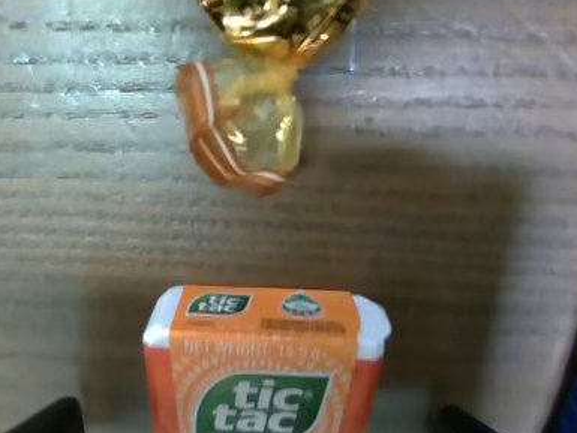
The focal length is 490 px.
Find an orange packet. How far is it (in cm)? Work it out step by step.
Position in the image: (266, 355)
Edges: (152, 404), (370, 404)
Apparent span = 370 − 152 = 218 px
Actual span ≈ 3.5 cm
Distance from the camera = focal length × actual span / apparent span = 490 × 3.5 / 218 = 7.9 cm
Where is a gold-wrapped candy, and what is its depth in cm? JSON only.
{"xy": [279, 20], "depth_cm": 6.0}
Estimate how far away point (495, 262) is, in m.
0.083
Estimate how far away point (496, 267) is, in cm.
8.3
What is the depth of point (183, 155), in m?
0.077
